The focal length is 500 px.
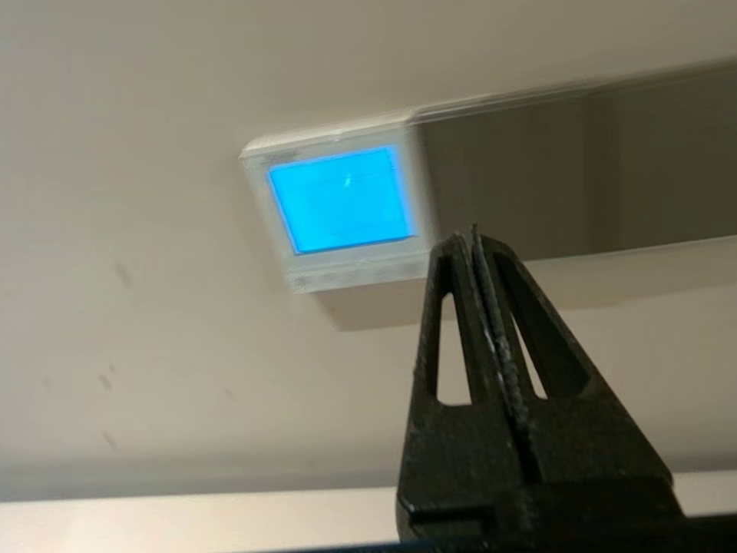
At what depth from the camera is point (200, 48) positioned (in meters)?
0.238

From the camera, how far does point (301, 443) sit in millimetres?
377

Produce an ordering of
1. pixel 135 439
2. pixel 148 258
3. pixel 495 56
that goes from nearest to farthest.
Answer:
pixel 495 56 < pixel 148 258 < pixel 135 439

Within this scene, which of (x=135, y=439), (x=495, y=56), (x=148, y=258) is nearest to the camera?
(x=495, y=56)

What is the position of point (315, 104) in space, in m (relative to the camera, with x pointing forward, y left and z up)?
(0.243, 0.025, 0.083)

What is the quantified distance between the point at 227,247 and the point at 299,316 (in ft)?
0.196

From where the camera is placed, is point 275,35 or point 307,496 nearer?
point 275,35

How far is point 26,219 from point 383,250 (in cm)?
21.5

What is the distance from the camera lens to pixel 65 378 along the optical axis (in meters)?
0.376

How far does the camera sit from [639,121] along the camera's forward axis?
21.3 cm

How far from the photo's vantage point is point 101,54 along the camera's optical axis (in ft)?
0.810

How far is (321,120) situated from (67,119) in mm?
134

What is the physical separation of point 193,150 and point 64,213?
0.096m

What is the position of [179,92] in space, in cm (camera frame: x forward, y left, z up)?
(25.1, 9.2, 9.0)

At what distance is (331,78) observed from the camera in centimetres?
23.4

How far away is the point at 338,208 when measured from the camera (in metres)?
0.253

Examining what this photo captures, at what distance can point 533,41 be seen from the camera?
211mm

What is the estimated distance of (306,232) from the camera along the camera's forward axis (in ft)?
0.860

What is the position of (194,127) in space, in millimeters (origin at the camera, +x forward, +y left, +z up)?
(259, 88, 76)

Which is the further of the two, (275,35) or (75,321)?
(75,321)

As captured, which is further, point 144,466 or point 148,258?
point 144,466

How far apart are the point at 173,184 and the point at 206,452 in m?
0.226

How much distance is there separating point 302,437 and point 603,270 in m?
0.243
